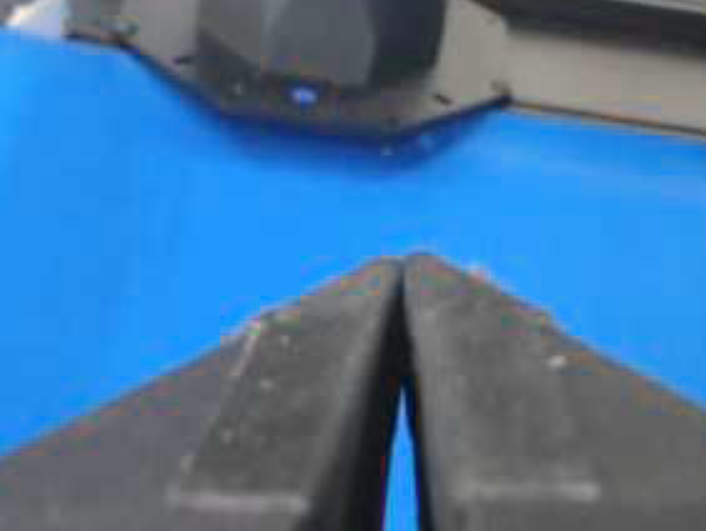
the spot at <599, 299> vs the spot at <349, 309>, which is further away
Tell me briefly.
The farther one is the spot at <599, 299>.
Tell me the distance from the viewpoint to the spot at <191, 339>. Tell me briefly.
Roughly 55.8 cm.
How far into the scene is the spot at <694, 339>, counting from the camera? Tell me briefly.
63.8 cm, roughly.
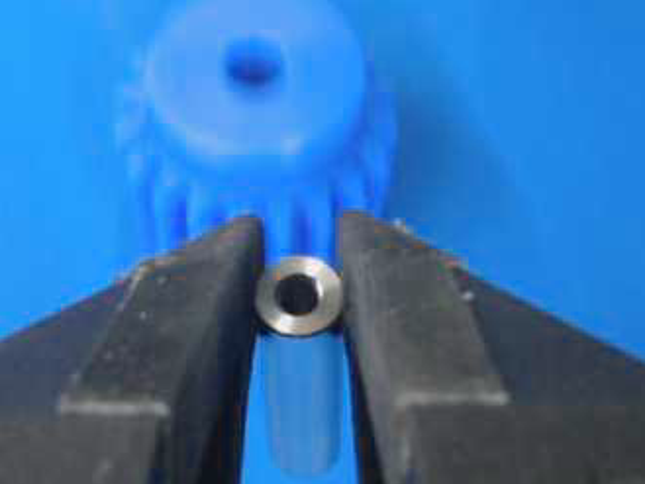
the spot at <514, 8> vs the spot at <365, 161>, which is further away
Tell me briefly.
The farther one is the spot at <514, 8>.
Tell me the distance from the viewpoint to the spot at <573, 451>. Tell me briefly.
Roughly 8.8 cm.
How far into the scene is the spot at <198, 394>, counting from the camera? Tell me briefly.
11.3 cm, roughly.
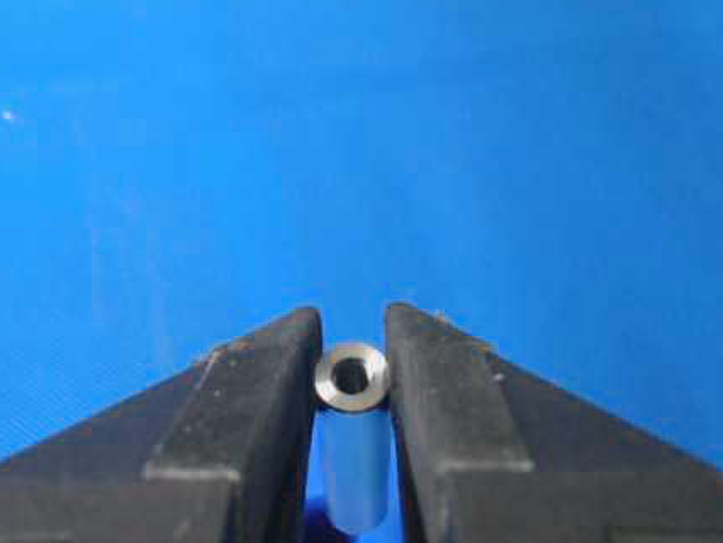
Tell me the distance from the viewpoint to the spot at <459, 48>. Tell me briefly.
Roughly 34.9 cm.
How far into the scene is the spot at <156, 291>, counting from the camera? Tell me briefly.
29.4 cm, roughly.
